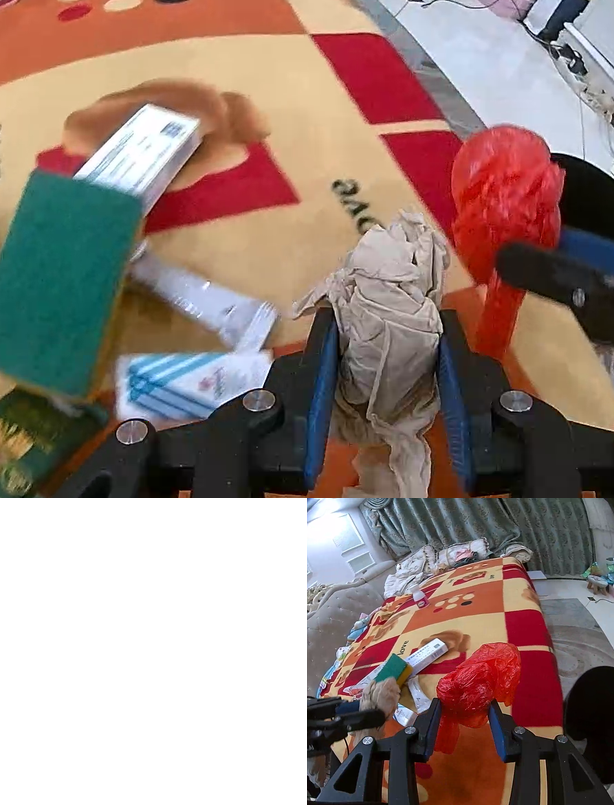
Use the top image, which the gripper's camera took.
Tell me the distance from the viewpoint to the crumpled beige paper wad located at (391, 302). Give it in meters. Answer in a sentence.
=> Looking through the camera, the crumpled beige paper wad located at (391, 302) is about 0.108 m away.
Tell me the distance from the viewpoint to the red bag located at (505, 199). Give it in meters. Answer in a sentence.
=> Looking through the camera, the red bag located at (505, 199) is about 0.154 m away.
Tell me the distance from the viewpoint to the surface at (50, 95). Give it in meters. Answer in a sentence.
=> Looking through the camera, the surface at (50, 95) is about 0.271 m away.
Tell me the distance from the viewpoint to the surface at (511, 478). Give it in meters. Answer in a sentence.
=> Looking through the camera, the surface at (511, 478) is about 0.062 m away.
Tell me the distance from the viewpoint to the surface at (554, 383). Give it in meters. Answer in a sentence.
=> Looking through the camera, the surface at (554, 383) is about 0.223 m away.
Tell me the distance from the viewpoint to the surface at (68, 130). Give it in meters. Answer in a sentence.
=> Looking through the camera, the surface at (68, 130) is about 0.258 m away.
